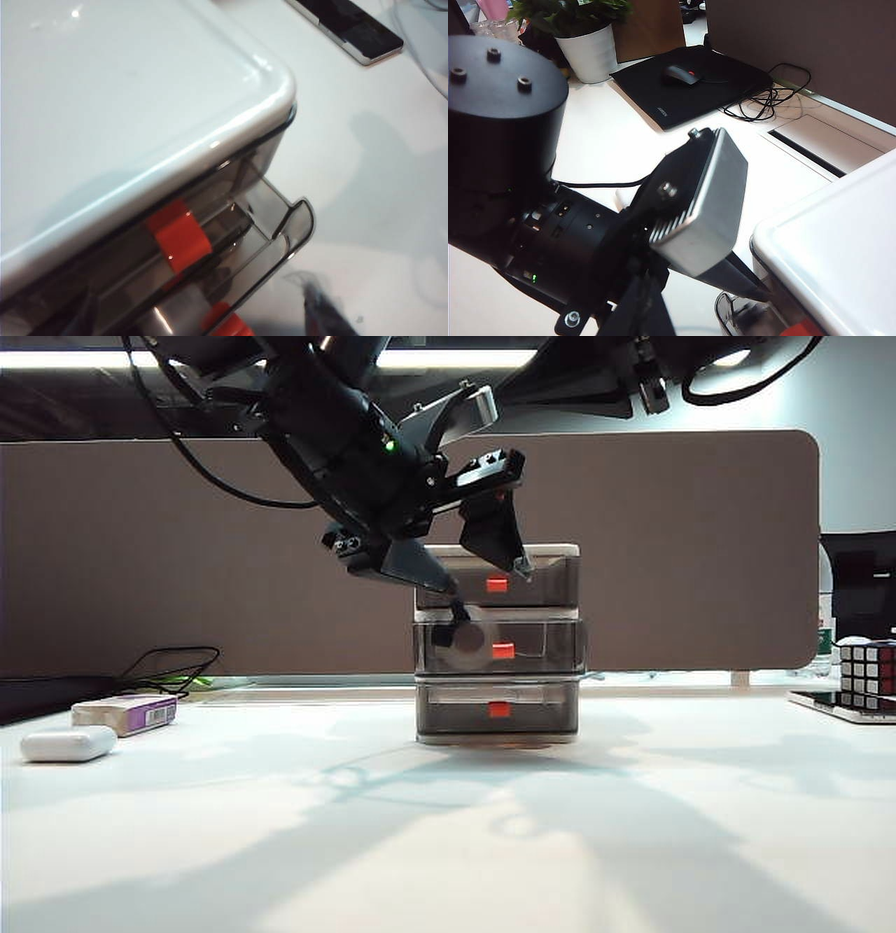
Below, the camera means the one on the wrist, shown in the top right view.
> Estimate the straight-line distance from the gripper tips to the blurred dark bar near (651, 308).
0.5 in
